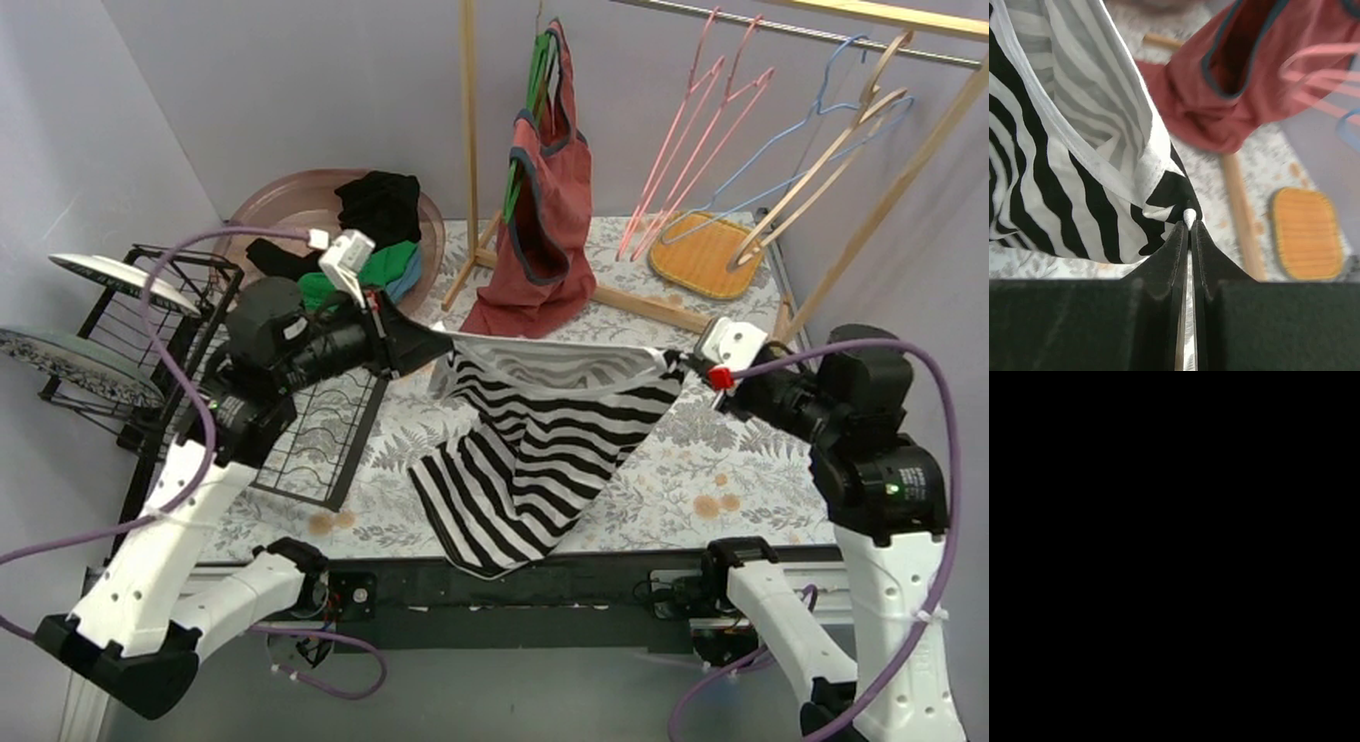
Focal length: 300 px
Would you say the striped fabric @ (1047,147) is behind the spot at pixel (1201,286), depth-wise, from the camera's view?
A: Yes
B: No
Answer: A
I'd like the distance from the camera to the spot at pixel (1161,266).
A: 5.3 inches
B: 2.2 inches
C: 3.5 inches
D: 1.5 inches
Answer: C
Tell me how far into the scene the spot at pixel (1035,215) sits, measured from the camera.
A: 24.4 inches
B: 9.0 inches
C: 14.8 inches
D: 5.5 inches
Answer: B
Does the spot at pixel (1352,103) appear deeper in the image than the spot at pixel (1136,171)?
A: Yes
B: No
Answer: A
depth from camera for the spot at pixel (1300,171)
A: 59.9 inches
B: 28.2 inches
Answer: B
